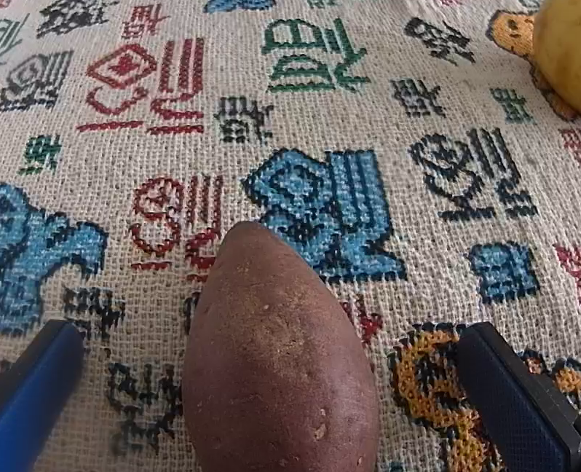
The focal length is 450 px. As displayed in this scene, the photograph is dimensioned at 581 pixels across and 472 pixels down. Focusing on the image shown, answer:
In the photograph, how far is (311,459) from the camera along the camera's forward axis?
0.07 m

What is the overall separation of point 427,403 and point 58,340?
9.3 cm

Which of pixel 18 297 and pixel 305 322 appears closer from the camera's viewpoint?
pixel 305 322

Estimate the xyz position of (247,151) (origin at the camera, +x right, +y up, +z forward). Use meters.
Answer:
(-0.014, 0.028, 0.148)

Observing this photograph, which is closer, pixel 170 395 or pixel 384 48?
pixel 170 395

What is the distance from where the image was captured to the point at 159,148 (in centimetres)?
14.8

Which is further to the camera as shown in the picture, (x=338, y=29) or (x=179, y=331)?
(x=338, y=29)

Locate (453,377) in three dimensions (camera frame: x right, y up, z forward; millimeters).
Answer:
(44, -38, 110)

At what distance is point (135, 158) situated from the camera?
14.5 cm

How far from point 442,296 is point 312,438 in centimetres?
6.5

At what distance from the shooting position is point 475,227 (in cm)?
13.5

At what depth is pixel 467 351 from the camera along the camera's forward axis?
105mm

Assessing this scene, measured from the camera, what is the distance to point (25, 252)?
0.407ft

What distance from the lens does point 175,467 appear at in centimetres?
9.6

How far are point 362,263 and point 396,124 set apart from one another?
60mm

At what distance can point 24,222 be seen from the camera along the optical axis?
0.13 m

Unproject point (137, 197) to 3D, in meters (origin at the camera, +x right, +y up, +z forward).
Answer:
(-0.049, 0.012, 0.137)

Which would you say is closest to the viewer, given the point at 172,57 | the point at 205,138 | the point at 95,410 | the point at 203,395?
the point at 203,395

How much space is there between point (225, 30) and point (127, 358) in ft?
0.49

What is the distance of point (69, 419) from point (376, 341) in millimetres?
83

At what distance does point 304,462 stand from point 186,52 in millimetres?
165

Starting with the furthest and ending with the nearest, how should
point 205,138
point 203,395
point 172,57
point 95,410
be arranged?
point 172,57
point 205,138
point 95,410
point 203,395

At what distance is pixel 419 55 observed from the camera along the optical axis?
0.18m
